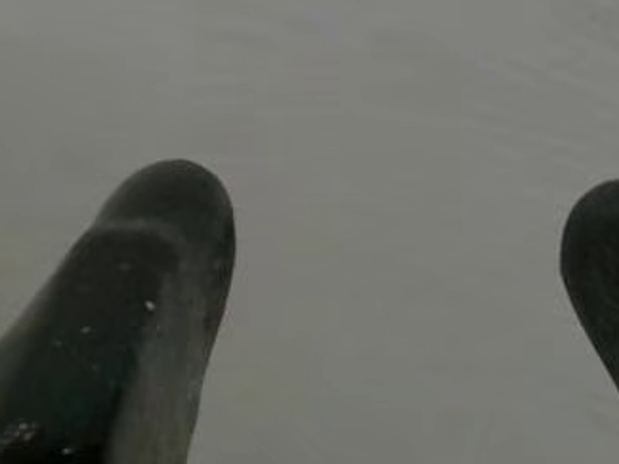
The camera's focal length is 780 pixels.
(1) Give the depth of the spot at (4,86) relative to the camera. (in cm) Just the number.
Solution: 33.0
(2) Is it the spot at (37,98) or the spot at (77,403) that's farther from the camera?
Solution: spot at (37,98)
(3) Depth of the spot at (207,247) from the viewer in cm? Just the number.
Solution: 9.0
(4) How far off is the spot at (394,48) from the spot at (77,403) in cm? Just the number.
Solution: 23.2
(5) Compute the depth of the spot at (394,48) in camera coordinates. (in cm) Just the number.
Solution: 27.4
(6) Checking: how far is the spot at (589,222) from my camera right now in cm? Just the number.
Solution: 9.7
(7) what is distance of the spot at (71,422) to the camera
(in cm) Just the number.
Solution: 6.0
